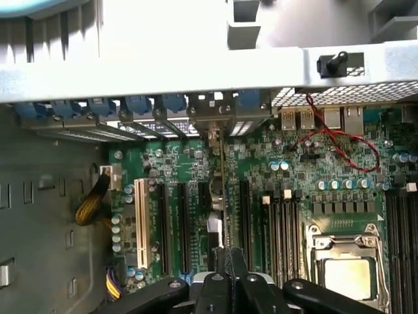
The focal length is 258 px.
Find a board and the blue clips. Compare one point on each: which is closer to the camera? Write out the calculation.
Board: at (294, 170), depth ≈ 25.6 cm
Blue clips: at (137, 104), depth ≈ 14.0 cm
Compare the depths: 14.0 < 25.6
Answer: blue clips
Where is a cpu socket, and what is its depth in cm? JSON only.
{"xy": [346, 261], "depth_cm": 24.7}
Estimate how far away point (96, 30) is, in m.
0.283
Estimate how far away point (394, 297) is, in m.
0.249
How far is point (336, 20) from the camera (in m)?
0.271
